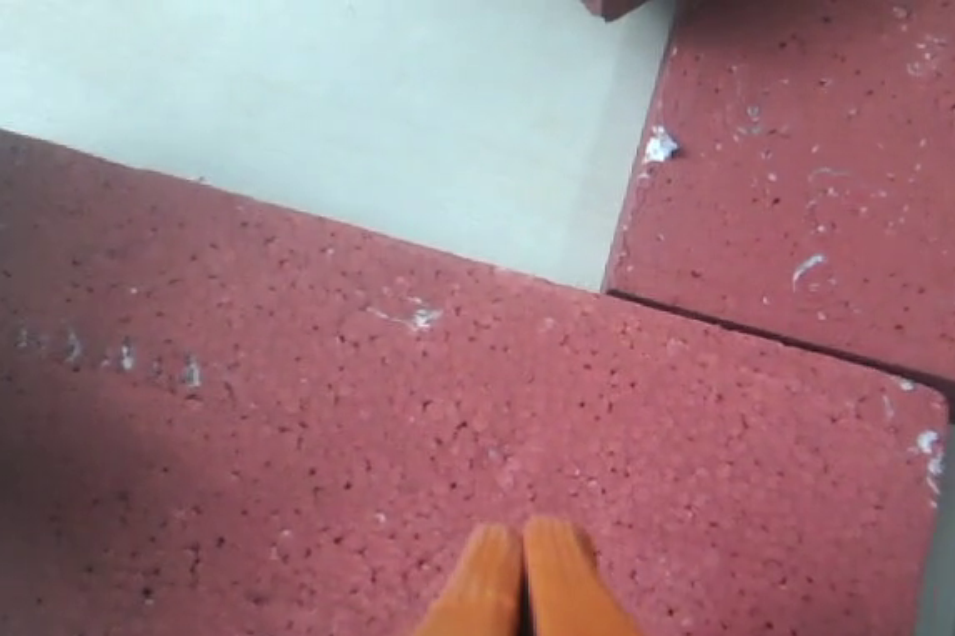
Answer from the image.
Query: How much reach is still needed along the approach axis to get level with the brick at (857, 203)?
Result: 0.096 m
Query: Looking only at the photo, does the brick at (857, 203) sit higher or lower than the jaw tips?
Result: Higher
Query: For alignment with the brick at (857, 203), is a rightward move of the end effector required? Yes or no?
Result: Yes
